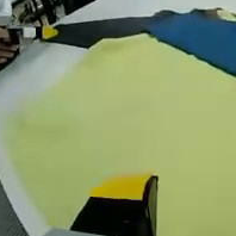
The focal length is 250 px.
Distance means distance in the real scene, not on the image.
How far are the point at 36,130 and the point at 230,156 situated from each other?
25.7 cm

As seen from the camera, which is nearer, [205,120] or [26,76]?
[205,120]

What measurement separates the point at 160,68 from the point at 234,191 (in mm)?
210

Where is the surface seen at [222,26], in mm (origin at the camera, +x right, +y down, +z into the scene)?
(163, -146, 359)

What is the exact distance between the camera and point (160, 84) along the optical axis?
1.046ft

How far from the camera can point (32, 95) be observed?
42.6 cm

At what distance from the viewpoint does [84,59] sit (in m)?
0.445

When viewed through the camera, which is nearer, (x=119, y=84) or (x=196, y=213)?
(x=196, y=213)

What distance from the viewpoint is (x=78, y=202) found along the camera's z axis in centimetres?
24.0

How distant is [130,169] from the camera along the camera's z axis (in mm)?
243

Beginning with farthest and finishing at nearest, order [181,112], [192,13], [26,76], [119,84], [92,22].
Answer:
[92,22] → [26,76] → [192,13] → [119,84] → [181,112]

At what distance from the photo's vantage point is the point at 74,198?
244 mm

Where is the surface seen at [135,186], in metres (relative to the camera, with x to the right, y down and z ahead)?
(0.005, 0.028, 0.103)

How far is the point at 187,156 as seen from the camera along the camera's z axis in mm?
227

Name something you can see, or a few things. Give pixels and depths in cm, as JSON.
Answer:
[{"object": "pale yellow sheet", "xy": [151, 131], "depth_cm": 26.6}, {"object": "long dark grey cloth strip", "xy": [104, 30], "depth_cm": 53.2}]

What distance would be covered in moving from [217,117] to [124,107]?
0.376 feet

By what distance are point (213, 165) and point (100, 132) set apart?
0.447ft

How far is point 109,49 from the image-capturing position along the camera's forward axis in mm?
433
